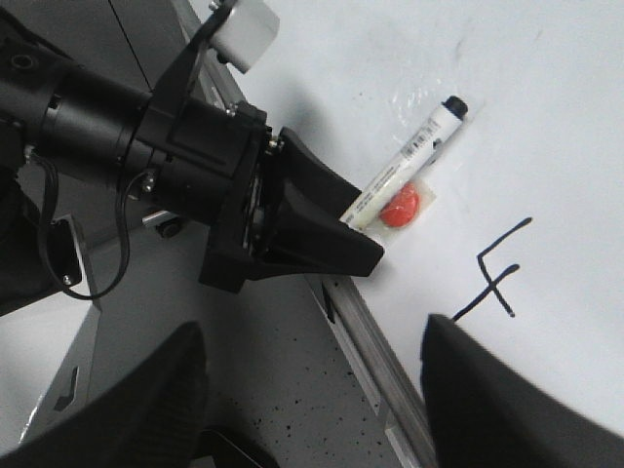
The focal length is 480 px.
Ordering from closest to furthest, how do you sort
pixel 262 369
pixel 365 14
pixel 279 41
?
pixel 365 14
pixel 279 41
pixel 262 369

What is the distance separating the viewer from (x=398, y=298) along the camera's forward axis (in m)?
0.292

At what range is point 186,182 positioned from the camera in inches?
9.13

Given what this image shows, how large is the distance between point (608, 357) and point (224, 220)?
18.1cm

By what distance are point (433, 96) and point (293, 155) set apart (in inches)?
3.61

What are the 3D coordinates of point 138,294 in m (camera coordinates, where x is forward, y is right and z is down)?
(1.389, -0.512, 0.206)

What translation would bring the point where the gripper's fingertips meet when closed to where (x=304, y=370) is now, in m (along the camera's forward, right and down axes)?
(0.971, -0.026, 0.303)

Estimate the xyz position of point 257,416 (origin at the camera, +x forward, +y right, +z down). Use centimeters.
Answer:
(111.9, -13.5, 45.0)

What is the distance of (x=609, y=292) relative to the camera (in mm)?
217

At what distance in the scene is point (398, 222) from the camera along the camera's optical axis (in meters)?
0.290

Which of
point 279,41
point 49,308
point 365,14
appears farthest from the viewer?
point 49,308

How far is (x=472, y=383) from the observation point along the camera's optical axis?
3.31 inches

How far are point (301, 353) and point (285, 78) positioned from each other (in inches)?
32.65

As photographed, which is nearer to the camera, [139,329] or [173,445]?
[173,445]

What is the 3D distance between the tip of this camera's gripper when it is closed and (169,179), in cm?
14.4

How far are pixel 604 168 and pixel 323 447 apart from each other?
95.1 centimetres

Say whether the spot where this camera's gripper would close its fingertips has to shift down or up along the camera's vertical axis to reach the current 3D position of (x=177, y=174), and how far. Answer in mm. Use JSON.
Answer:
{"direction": "up", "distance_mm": 56}

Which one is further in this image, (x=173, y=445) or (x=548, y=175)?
(x=548, y=175)

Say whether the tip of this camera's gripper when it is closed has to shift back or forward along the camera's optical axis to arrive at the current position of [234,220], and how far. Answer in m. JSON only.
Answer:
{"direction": "forward", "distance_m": 0.092}

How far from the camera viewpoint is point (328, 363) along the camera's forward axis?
1066 mm

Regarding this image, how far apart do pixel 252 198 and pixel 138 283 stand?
4.199ft

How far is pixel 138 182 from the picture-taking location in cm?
23.2

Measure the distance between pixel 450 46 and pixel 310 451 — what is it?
960mm

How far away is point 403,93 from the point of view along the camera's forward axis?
305mm

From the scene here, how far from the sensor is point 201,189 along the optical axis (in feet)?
0.767

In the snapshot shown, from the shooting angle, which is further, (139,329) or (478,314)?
(139,329)

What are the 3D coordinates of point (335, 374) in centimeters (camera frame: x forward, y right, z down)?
(105.0, 4.4, 33.1)
